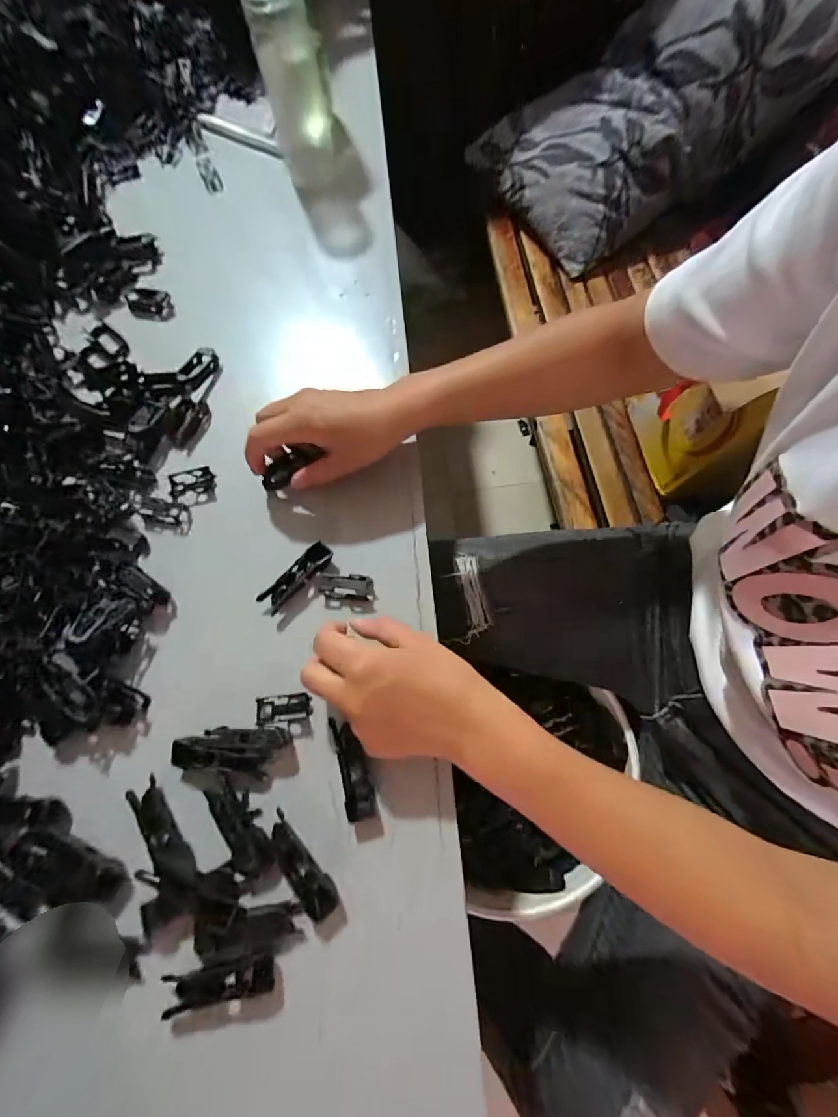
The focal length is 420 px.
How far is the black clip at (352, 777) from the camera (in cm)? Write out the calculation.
Edges: (344, 721), (364, 821)
Real size ≈ 7.1 cm
Size in the image = √((364 − 344)² + (821 − 721)²) = 102 px
Depth = focal length × real size ÷ size in the image = 420 × 7.1 ÷ 102 = 29.2 cm
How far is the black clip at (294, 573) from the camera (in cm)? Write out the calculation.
Edges: (269, 609), (331, 550)
Real size ≈ 6.8 cm
Size in the image = √((331 − 269)² + (609 − 550)²) = 86 px
Depth = focal length × real size ÷ size in the image = 420 × 6.8 ÷ 86 = 33.2 cm
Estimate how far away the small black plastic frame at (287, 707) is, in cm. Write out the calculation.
Edges: (256, 713), (312, 706)
Real size ≈ 4.1 cm
Size in the image = √((312 − 256)² + (713 − 706)²) = 56 px
Depth = focal length × real size ÷ size in the image = 420 × 4.1 ÷ 56 = 30.7 cm
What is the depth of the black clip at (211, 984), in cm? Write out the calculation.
Edges: (162, 1012), (275, 983)
Real size ≈ 6.9 cm
Size in the image = √((275 − 162)² + (1012 − 983)²) = 117 px
Depth = focal length × real size ÷ size in the image = 420 × 6.9 ÷ 117 = 24.8 cm
